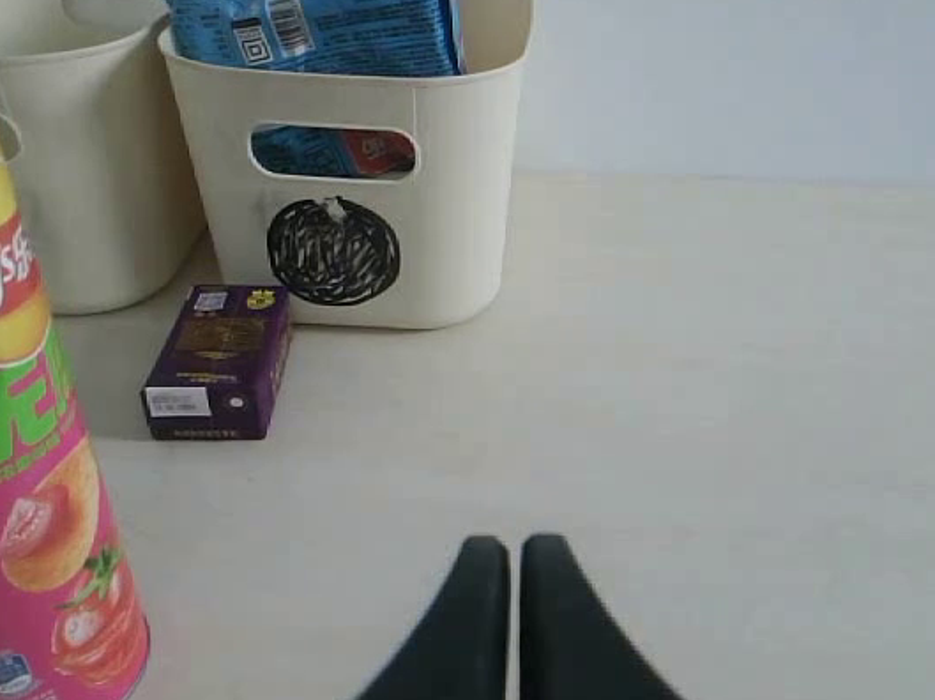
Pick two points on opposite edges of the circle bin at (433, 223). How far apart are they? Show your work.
True size: about 15.6 cm
Edge pixels: (203, 198), (512, 139)
Size in the image = sqrt((512 - 203)^2 + (198 - 139)^2) = 315 px
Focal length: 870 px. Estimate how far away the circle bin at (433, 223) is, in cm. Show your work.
Depth = focal length * true size / size in the image = 870 * 15.6 / 315 = 43.1 cm
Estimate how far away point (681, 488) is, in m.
0.382
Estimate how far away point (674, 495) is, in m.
0.378
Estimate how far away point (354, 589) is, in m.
0.331
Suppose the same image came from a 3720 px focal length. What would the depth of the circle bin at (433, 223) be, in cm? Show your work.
Depth = focal length * true size / size in the image = 3720 * 15.6 / 315 = 184.2 cm
